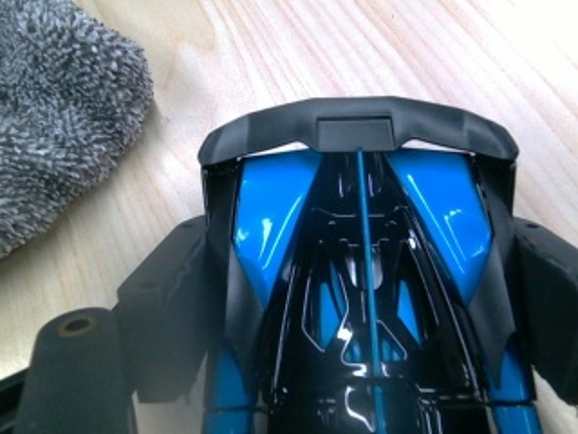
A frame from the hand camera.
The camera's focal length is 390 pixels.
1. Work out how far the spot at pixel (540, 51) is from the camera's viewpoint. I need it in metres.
Roughly 0.136 metres.
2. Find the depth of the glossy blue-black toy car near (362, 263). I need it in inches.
About 2.9 inches.
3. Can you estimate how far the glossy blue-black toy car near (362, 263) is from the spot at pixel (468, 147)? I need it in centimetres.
Somewhere around 3.1 centimetres.
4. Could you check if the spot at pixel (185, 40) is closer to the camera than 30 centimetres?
yes
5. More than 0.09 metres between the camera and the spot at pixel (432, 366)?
no
